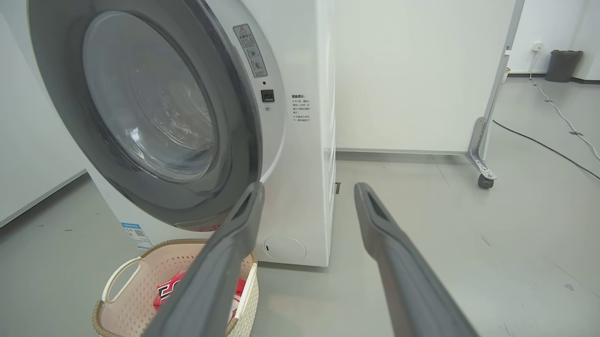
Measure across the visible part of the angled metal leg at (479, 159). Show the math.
Physical span ~ 23.4 cm
Endpoints: (474, 127), (485, 187)
Span in pixels = sqrt((485 - 474)**2 + (187 - 127)**2) = 61 px
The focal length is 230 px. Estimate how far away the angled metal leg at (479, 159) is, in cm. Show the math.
Distance from the camera = focal length * physical span / span in pixels = 230 * 23.4 / 61 = 88.2 cm
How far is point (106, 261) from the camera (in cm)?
68.4
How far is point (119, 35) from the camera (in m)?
0.38
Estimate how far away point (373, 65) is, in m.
0.83
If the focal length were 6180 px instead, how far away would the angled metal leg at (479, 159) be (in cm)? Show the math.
Distance from the camera = focal length * physical span / span in pixels = 6180 * 23.4 / 61 = 2370.7 cm
